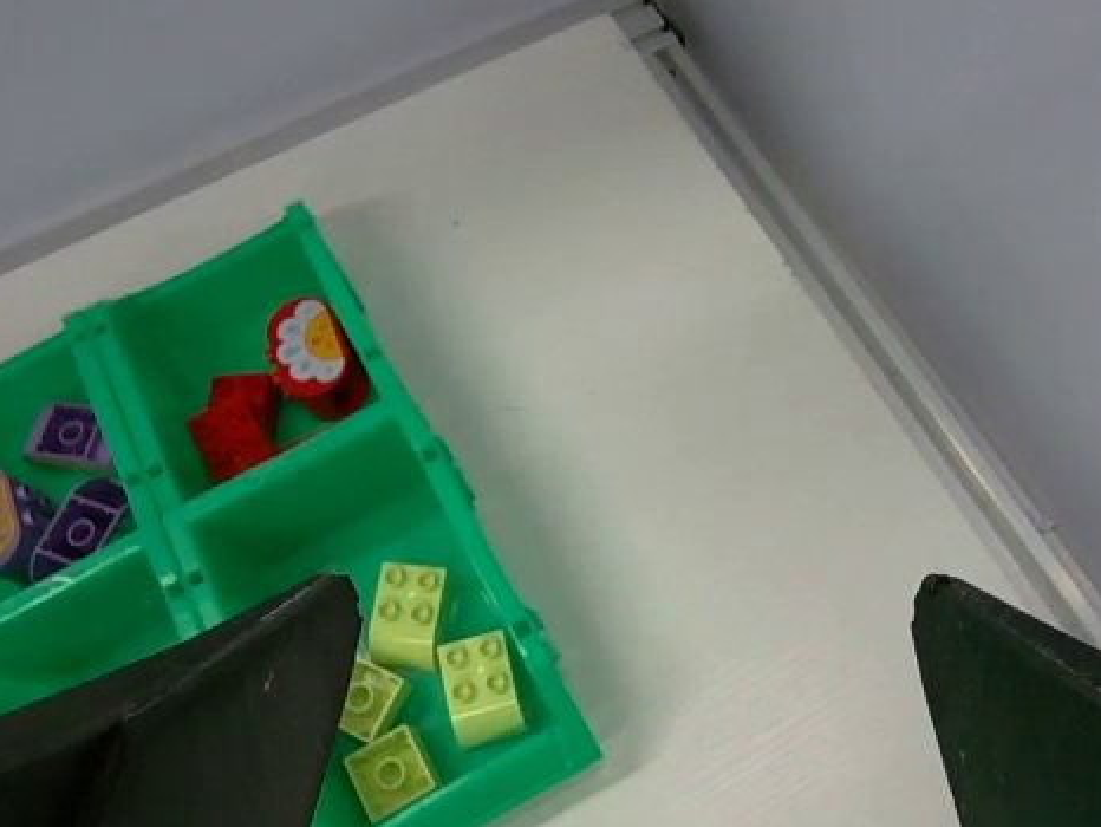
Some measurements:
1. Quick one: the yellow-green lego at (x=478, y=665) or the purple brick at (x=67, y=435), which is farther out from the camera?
purple brick
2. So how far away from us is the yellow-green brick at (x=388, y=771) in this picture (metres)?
0.414
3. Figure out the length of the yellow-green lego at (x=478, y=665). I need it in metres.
0.047
